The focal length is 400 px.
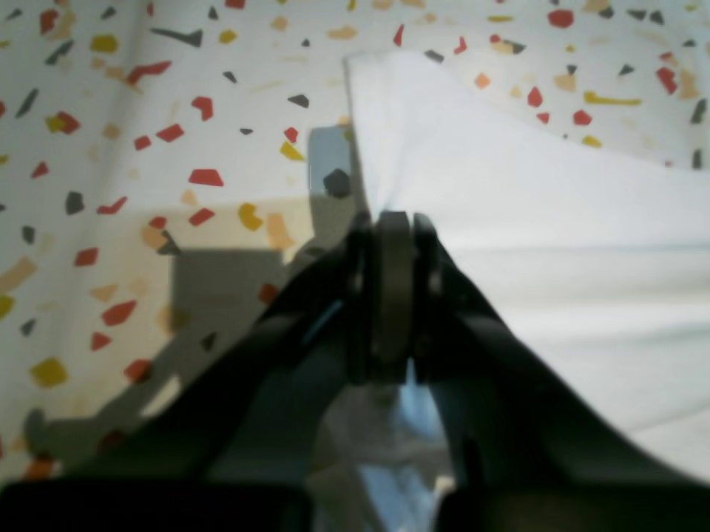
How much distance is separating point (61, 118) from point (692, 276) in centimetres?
28.1

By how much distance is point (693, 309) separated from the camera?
5.81 inches

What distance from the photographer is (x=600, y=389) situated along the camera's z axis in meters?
0.145

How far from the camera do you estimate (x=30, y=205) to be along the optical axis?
0.584 feet

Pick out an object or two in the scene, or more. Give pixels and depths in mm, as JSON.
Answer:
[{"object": "T-shirt", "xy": [573, 244], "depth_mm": 156}]

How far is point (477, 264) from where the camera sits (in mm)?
155

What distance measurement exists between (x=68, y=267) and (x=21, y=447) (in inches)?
2.60

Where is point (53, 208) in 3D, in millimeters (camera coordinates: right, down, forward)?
(-124, -24, 177)

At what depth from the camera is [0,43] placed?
0.675 ft

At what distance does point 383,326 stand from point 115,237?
13.3cm

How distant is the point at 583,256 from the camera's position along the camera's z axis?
154mm

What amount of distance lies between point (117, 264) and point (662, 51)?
0.920ft

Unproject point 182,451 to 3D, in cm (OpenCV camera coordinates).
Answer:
(-2.2, 2.4, 5.4)

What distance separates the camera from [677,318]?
0.147 m

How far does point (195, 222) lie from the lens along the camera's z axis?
174 mm
